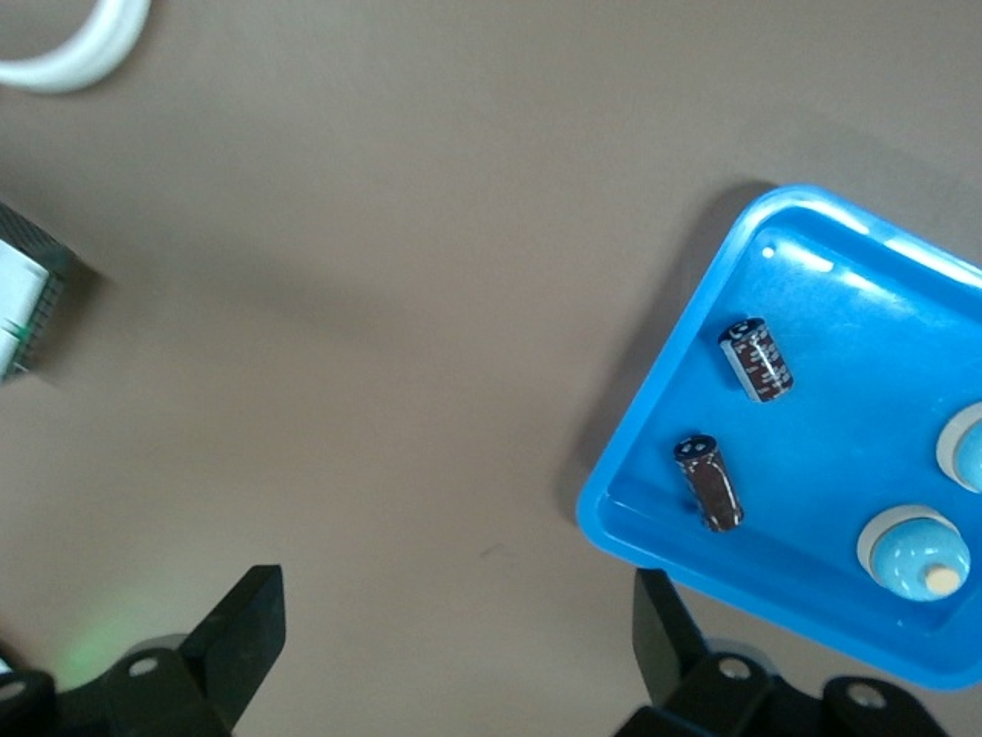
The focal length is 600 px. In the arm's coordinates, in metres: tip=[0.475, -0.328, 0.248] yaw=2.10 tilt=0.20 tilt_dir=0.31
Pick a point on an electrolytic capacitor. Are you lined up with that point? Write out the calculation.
Electrolytic capacitor: pixel (697, 453)
Going straight down, the gripper lands at: (496, 361)
Offset right in the image ≈ 0.133 m
Offset up in the image ≈ -0.057 m
Image right, in the arm's axes = (cos(yaw), sin(yaw)) = (cos(2.10), sin(2.10)) = (-0.505, 0.863)
Image up, in the arm's axes = (-sin(yaw), cos(yaw)) = (-0.863, -0.505)
Move = offset right × image right + offset up × image up = 0.133 × (-0.505, 0.863) + (-0.057) × (-0.863, -0.505) = (-0.018, 0.144) m
Goal = tip + move = (0.475, -0.328) + (-0.018, 0.144) = (0.457, -0.184) m
Distance to move = √((-0.018)² + 0.144²) = 0.145 m
Lined up (within 0.02 m)? 0.145 ≥ 0.02, so no
